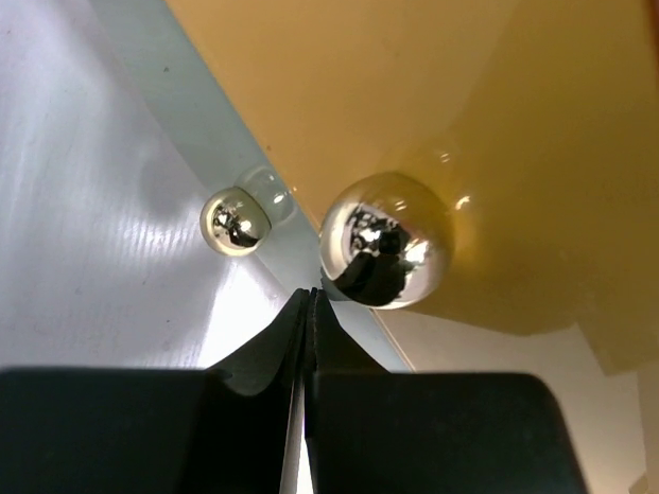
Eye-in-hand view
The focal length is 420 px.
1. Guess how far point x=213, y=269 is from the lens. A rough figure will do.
0.19 m
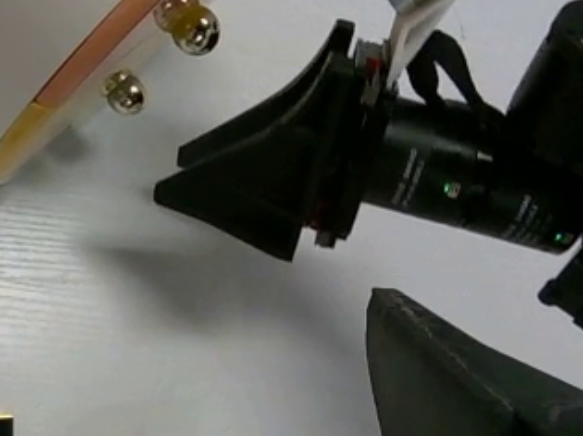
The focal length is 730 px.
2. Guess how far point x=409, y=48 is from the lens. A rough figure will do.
0.34 m
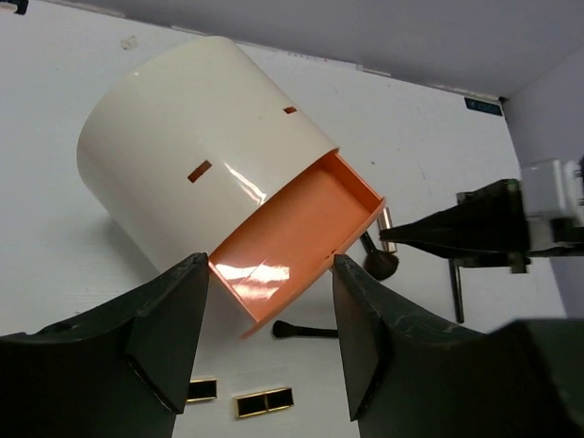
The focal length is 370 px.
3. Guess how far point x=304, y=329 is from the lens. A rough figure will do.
0.53 m
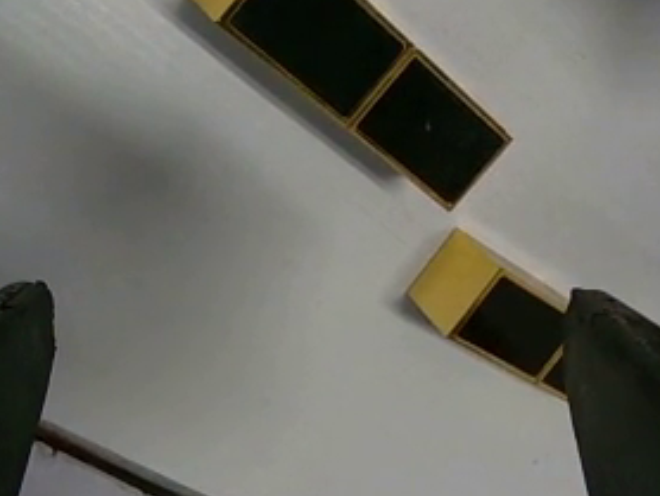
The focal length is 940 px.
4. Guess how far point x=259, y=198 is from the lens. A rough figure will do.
0.22 m
